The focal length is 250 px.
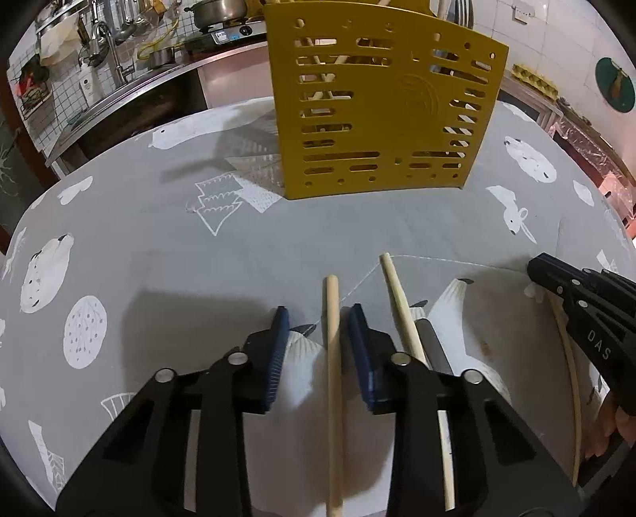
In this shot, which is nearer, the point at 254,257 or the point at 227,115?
the point at 254,257

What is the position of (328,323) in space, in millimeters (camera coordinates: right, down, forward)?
(5, 36, 122)

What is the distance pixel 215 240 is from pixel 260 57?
1.048 metres

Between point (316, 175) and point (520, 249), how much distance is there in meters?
0.169

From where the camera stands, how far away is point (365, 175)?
6.44 inches

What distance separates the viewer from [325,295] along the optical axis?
0.132m

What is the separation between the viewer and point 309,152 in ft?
0.470

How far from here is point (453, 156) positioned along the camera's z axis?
0.158 meters

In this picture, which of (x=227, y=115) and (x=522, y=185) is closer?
(x=522, y=185)

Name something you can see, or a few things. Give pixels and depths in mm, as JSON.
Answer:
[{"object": "chopstick", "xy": [333, 358], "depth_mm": 112}, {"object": "cloth", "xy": [179, 247], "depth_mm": 149}, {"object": "dark utensil", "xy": [435, 350], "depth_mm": 111}]

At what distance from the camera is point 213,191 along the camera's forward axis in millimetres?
176

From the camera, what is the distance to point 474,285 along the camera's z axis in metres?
0.131

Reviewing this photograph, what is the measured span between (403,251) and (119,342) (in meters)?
0.193

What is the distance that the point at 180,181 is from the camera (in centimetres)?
18.5

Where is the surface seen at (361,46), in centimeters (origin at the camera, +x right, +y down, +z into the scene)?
(2.2, -10.5, 9.0)

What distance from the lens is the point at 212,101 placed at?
2.500 feet

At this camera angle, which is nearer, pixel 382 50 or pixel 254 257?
pixel 382 50

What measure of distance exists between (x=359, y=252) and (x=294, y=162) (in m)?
0.070
